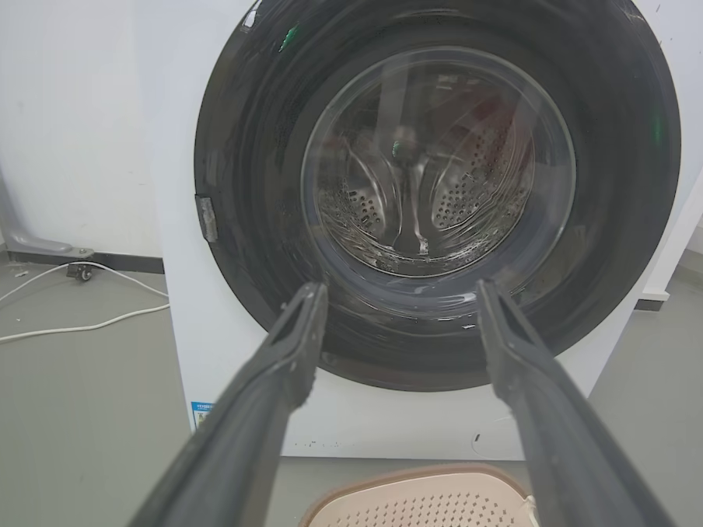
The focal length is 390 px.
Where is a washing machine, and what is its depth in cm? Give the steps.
Position in the image: (413, 146)
Edge pixels: (161, 229), (664, 229)
Apparent size = 664 − 161 = 503 px
Physical size ≈ 54.1 cm
Depth = focal length × physical size ÷ apparent size = 390 × 54.1 ÷ 503 = 41.9 cm
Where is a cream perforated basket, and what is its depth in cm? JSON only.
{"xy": [451, 502], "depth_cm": 52.7}
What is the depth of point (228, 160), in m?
0.359
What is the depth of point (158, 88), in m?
0.350
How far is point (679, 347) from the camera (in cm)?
110.1
